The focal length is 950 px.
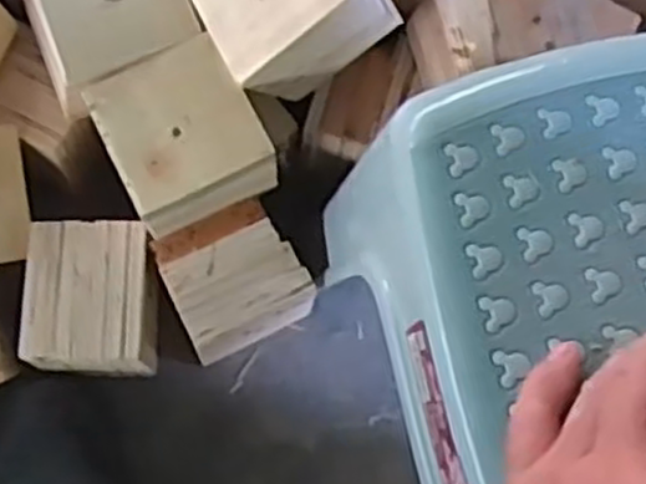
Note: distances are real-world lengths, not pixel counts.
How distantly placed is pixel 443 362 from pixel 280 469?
0.31m

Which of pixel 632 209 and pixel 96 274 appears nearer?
pixel 632 209

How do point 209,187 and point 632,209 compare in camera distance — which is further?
point 209,187

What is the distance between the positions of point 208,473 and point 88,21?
0.32 meters

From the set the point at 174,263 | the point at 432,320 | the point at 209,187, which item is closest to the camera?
the point at 432,320

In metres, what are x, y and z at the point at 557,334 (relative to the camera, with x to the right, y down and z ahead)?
(0.101, 0.040, 0.420)

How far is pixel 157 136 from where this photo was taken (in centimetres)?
58.7

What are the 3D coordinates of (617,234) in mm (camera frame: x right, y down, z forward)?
(132, -4, 433)

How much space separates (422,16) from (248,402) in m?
0.30

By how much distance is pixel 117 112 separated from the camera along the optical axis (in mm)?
596

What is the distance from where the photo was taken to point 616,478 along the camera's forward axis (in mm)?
342

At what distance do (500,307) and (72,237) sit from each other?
33.5cm

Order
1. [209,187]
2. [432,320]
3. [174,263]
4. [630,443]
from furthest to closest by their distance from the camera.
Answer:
[174,263]
[209,187]
[432,320]
[630,443]

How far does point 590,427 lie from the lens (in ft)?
1.20

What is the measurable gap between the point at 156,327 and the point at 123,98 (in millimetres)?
189

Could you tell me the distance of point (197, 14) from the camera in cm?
61.0

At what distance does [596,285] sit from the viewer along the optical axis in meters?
0.43

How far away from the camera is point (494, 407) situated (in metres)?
0.41

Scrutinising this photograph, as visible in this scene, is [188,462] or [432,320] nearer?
[432,320]

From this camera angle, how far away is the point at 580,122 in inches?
17.53

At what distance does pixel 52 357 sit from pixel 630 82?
0.40m

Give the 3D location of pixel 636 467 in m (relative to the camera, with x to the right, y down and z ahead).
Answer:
(0.109, 0.078, 0.340)

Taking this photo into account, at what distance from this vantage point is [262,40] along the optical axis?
0.58 m
